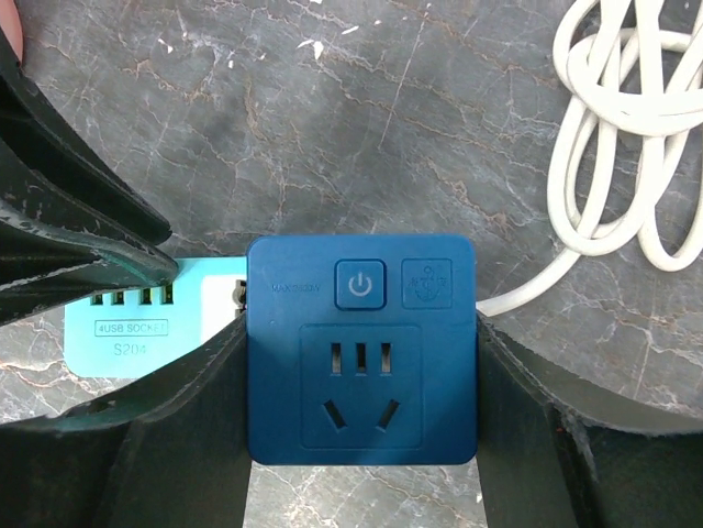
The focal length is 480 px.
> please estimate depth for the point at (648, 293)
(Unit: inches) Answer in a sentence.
The point at (648, 293) appears at a camera distance of 8.2 inches.
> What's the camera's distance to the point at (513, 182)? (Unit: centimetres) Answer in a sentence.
Looking through the camera, the point at (513, 182) is about 21.4 centimetres away.
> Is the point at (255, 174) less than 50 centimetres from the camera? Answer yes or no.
Yes
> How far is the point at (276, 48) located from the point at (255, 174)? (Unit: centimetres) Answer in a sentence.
The distance from the point at (276, 48) to the point at (255, 174) is 6.0 centimetres.
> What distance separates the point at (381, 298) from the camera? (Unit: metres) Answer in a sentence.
The distance from the camera to the point at (381, 298) is 0.119 metres.
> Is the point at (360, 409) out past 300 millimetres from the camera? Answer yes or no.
No
